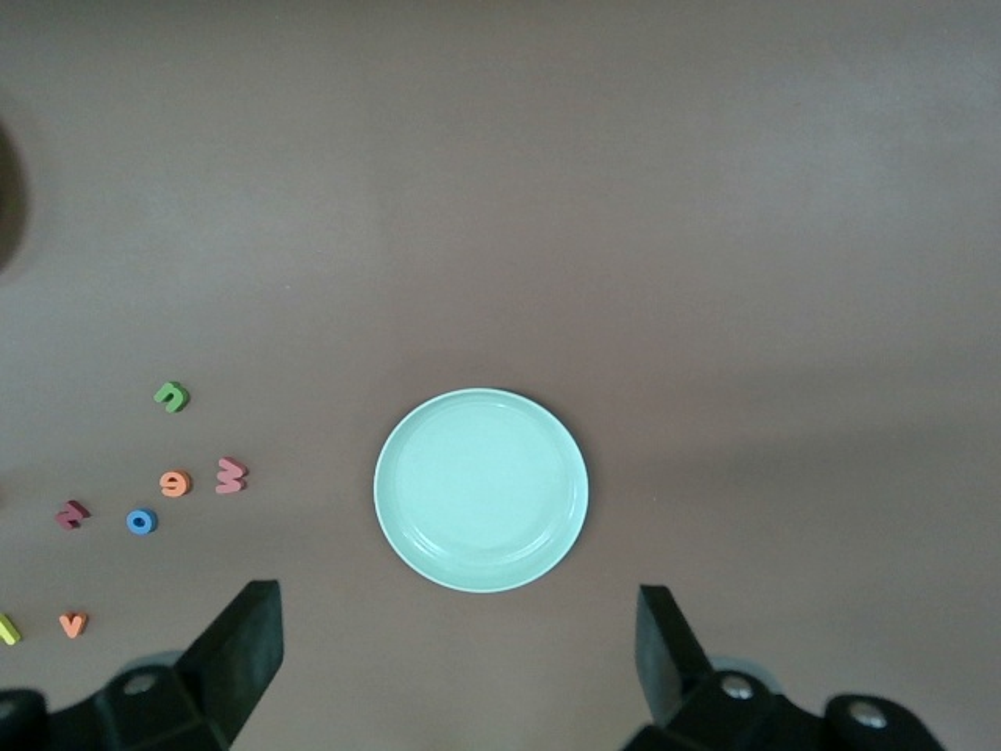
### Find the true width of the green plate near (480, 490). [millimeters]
roughly 199 mm

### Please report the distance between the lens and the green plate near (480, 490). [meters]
roughly 0.576 m

